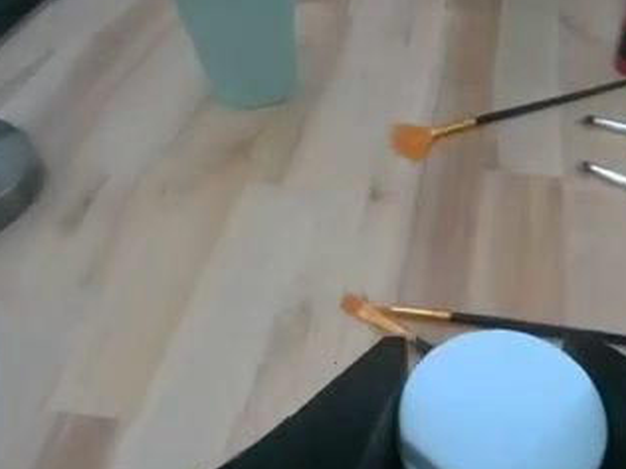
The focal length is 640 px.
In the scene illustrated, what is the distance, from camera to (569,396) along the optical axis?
81 mm

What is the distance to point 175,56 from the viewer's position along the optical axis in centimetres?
48.0

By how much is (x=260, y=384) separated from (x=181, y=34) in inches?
12.34

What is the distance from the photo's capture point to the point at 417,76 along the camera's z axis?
0.434m

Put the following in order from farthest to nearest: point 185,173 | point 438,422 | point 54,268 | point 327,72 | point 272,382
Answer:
point 327,72 → point 185,173 → point 54,268 → point 272,382 → point 438,422

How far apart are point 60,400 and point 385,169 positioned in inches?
7.77

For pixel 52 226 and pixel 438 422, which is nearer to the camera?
pixel 438 422

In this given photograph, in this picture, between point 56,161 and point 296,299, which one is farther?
point 56,161

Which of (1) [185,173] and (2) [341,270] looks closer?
(2) [341,270]

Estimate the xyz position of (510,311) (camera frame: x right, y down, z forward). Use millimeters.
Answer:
(91, 36, 288)

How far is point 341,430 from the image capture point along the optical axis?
69 mm

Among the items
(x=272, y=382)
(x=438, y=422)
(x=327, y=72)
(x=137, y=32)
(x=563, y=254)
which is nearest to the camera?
(x=438, y=422)

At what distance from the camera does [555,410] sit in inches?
3.14

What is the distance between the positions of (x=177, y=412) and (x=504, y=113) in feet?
0.838

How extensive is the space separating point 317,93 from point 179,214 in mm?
129

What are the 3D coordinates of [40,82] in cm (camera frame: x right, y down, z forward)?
(-17.8, -10.2, 47.2)

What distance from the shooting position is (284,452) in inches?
2.56

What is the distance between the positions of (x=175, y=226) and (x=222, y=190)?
3.4 cm

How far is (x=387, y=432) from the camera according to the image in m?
0.075

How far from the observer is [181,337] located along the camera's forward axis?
0.996 ft

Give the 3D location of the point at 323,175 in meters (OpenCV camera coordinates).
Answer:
(0.007, -0.034, 0.372)

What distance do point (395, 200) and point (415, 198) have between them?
0.011 metres

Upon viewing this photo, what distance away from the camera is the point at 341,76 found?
44.3 cm
